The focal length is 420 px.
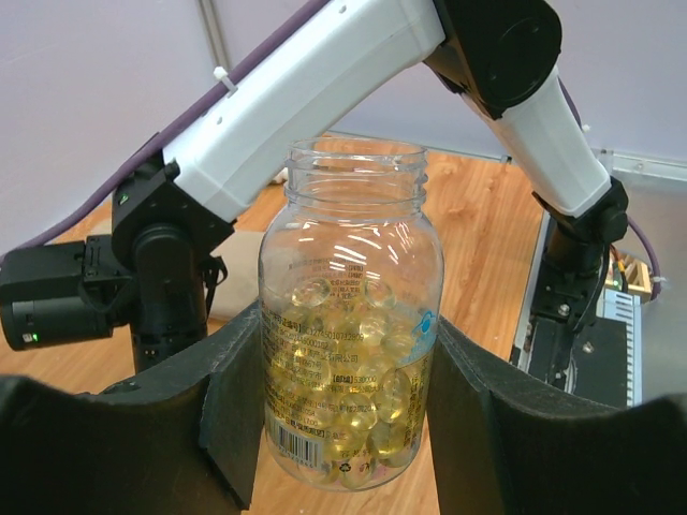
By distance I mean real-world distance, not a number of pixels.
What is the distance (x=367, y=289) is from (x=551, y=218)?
1.984 feet

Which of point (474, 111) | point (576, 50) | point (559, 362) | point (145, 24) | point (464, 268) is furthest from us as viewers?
point (145, 24)

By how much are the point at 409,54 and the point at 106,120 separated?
2.270ft

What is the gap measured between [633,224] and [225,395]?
0.636 metres

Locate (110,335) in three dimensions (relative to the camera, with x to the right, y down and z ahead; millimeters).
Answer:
(-167, 52, 290)

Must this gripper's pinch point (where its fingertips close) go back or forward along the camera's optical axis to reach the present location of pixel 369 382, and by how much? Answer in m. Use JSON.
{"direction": "back", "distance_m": 0.043}

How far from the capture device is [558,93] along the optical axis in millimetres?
313

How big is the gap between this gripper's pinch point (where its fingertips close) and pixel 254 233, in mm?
483

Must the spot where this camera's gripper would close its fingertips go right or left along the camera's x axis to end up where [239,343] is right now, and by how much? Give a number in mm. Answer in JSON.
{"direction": "left", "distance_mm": 26}

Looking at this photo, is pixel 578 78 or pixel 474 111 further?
pixel 578 78

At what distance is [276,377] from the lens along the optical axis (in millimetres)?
113

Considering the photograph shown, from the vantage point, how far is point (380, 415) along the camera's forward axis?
0.110 meters

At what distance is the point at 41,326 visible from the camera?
10.56 inches

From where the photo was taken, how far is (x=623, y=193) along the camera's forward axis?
0.434 meters

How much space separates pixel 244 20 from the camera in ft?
2.813

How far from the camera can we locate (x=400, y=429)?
0.115 m

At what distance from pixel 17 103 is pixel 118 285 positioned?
21.16 inches

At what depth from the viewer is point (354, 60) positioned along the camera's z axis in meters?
0.239

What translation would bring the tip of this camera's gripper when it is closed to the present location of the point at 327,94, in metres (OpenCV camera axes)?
(-0.012, -0.116, 0.097)

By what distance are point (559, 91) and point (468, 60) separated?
0.358 feet

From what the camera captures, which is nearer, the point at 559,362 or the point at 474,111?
the point at 474,111

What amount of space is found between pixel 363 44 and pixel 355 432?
209mm

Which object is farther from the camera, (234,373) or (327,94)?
(327,94)

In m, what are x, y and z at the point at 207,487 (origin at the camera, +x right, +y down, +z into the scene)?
(-0.028, 0.044, 0.080)

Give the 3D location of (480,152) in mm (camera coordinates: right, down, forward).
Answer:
(255, -212, 818)

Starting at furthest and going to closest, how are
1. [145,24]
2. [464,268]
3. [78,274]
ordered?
1. [145,24]
2. [464,268]
3. [78,274]

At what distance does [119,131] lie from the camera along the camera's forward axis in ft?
2.523
